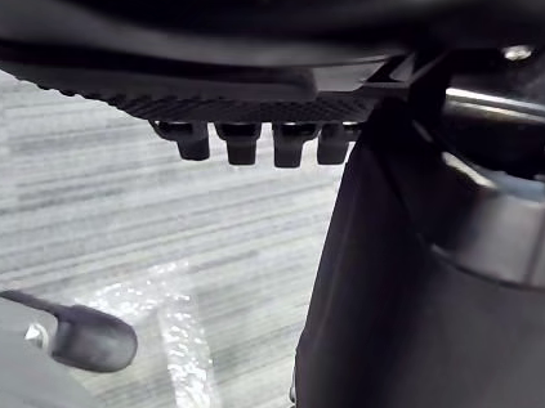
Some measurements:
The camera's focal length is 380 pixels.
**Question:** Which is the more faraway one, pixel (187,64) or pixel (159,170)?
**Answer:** Pixel (159,170)

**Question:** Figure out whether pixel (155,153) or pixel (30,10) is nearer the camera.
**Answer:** Pixel (30,10)

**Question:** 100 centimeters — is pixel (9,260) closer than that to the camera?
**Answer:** Yes

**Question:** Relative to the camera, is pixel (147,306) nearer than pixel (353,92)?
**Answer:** No

